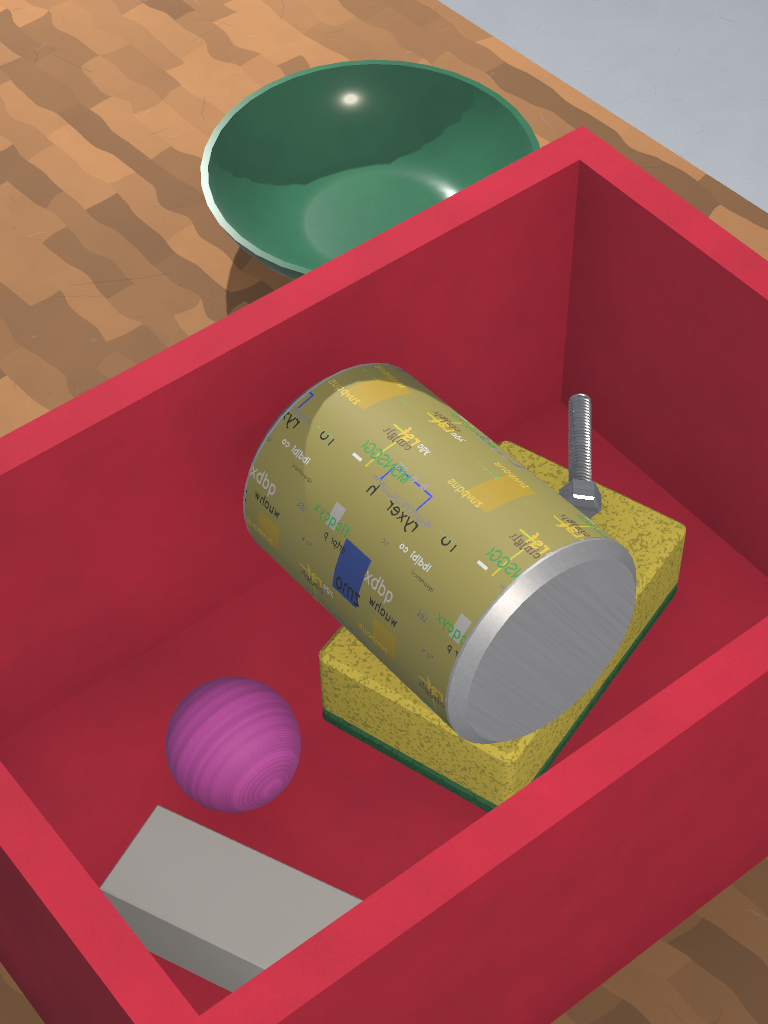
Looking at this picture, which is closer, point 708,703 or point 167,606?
point 708,703

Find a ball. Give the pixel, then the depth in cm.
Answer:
(233, 744), 59.2 cm

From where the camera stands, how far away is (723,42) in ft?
6.318

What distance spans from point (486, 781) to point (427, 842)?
2.8 cm

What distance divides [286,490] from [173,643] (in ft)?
0.322

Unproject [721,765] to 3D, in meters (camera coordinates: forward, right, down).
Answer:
(0.534, 0.093, 0.070)

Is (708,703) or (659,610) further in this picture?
(659,610)

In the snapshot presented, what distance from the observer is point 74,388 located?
74.9cm

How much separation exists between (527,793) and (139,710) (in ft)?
0.651

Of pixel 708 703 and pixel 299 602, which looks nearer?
pixel 708 703

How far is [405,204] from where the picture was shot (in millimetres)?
810

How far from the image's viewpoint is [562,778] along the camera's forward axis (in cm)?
49.1

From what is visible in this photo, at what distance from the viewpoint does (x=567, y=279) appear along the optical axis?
0.688 m

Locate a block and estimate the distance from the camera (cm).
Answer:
(216, 900), 57.0 cm

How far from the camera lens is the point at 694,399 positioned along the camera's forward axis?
663 millimetres

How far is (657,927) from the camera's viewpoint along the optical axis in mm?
585

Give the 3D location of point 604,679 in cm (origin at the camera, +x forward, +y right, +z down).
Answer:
(64.1, 7.3, 5.5)

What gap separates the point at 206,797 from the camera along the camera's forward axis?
1.967ft

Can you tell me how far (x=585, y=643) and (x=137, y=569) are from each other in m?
0.151
